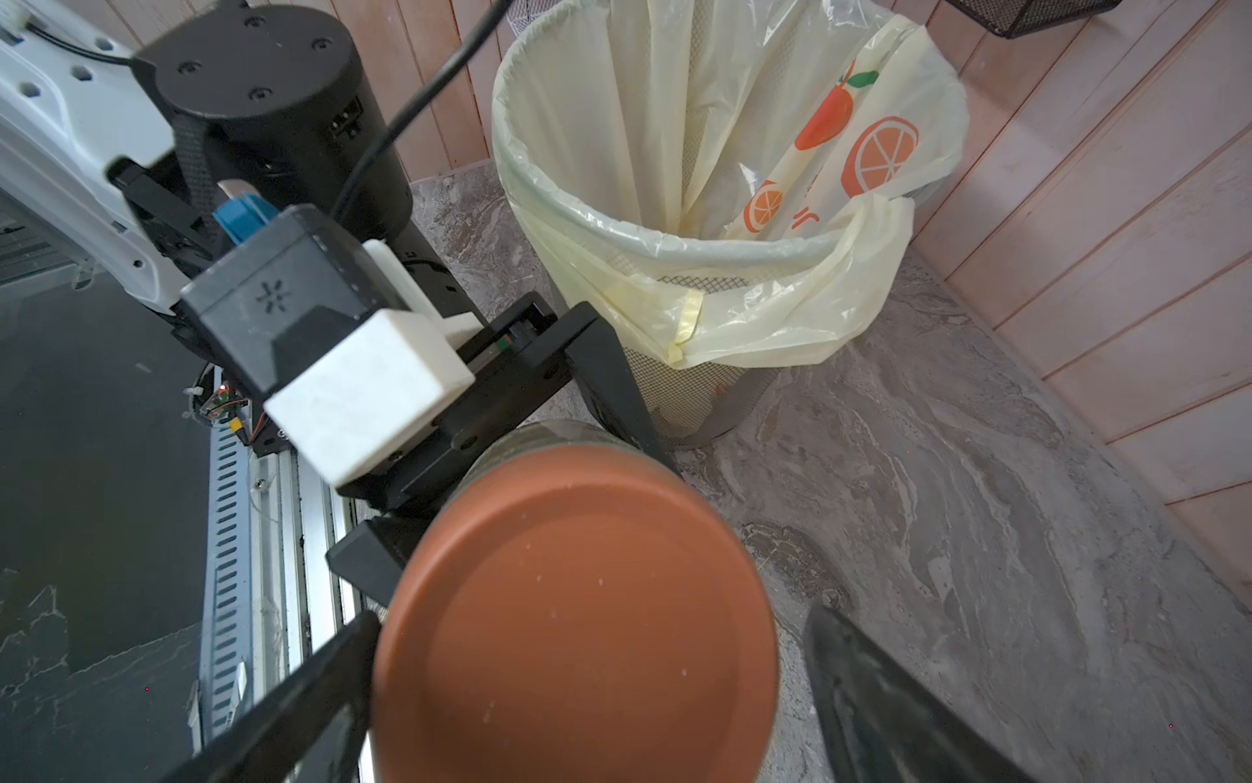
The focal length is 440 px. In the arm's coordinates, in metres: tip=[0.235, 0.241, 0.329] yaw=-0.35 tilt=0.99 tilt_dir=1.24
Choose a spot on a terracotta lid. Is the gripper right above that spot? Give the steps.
Terracotta lid: pixel (580, 648)
Where the gripper would land: (603, 635)
Gap right in the picture ≈ -0.003 m
Gap up in the picture ≈ -0.003 m
Picture right, in the arm's axes = (cos(yaw), sin(yaw)) = (cos(-0.35), sin(-0.35)) = (0.939, -0.343)
Picture up, in the arm's axes = (-sin(yaw), cos(yaw)) = (0.343, 0.939)
Move = gap right × picture right + gap up × picture up = -0.003 × (0.939, -0.343) + (-0.003) × (0.343, 0.939) = (-0.004, -0.002) m
New position = tip + move = (0.235, 0.241) + (-0.004, -0.002) = (0.231, 0.239) m
Distance to move = √((-0.004)² + (-0.002)²) = 0.004 m
Lined up (within 0.02 m)? 0.004 < 0.02, so yes
